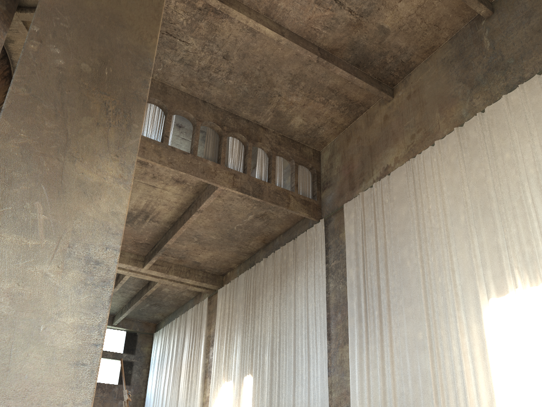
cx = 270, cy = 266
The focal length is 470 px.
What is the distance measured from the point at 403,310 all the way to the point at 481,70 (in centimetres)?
580

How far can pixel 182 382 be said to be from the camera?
21798 mm

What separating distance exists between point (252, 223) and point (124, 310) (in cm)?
1181

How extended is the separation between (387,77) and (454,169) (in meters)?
4.18

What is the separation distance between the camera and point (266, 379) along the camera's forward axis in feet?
50.4

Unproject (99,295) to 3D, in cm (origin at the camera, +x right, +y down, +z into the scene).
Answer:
(-133, 22, 362)

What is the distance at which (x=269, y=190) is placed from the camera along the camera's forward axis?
46.9ft

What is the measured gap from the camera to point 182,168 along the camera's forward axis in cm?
1287

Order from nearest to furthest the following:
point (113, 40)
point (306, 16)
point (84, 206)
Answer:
point (84, 206) < point (113, 40) < point (306, 16)

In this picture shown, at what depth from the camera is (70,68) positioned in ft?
13.6

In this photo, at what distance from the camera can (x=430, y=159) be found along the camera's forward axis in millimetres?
11194

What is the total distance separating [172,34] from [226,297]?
1062 centimetres

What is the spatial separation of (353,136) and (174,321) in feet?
47.8

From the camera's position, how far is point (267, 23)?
11408 millimetres

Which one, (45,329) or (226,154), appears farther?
(226,154)

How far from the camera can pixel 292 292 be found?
15.2 m

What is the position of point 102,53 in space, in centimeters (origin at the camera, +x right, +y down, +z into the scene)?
(-159, -201, 440)

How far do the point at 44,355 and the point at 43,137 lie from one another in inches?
70.3

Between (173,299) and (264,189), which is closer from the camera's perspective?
(264,189)

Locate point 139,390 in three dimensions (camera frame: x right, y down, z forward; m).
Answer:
(-7.52, 7.13, 26.69)

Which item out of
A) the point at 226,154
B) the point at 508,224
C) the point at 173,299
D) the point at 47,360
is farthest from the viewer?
the point at 173,299

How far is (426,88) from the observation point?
12.2m
